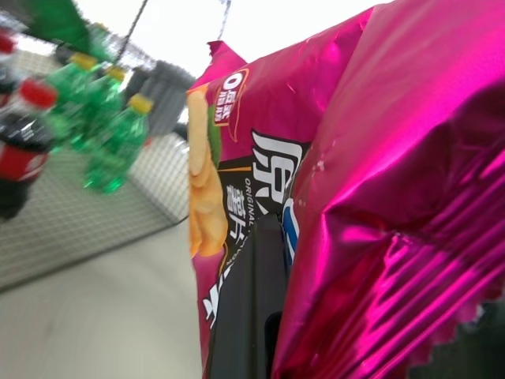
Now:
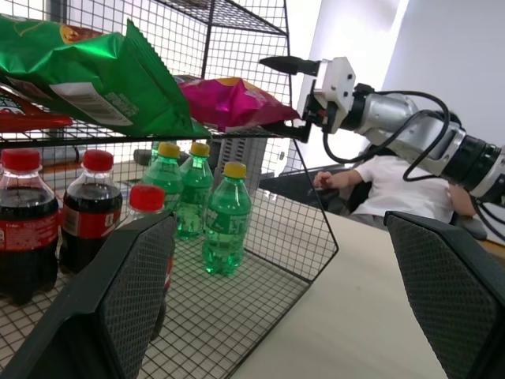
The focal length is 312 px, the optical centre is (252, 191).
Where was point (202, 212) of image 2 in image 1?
[100, 130]
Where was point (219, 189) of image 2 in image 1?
[122, 114]
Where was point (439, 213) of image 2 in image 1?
hidden
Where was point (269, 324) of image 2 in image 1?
[123, 240]
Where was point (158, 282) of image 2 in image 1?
on the gripper
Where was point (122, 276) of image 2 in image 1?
on the gripper
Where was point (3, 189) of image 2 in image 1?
out of view
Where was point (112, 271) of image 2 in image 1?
on the gripper
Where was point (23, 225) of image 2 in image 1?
out of view
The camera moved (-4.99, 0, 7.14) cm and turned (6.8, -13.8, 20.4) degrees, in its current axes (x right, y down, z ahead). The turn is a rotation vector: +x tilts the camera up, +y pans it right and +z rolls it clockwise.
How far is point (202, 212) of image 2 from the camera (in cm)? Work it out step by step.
Same point in image 1: (100, 130)
Lens distortion: small
With the camera's turn undone = (100, 130) rotated by (-6.8, 13.8, -20.4) degrees = (180, 210)
Shift in x = 180 - 202 = -22 px
Pixels from centre = 180 - 252 = -72 px
Depth = (focal length · move right - pixels from centre · move ahead) / shift = (312 · (-4.99) - (-72) · 7.14) / (-22) = (-1556.88 - (-514.08)) / (-22) = -1042.8 / (-22) = 47.4 cm
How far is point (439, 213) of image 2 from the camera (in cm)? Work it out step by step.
Same point in image 1: hidden, so can't triangulate
Depth ≈ 130.4 cm
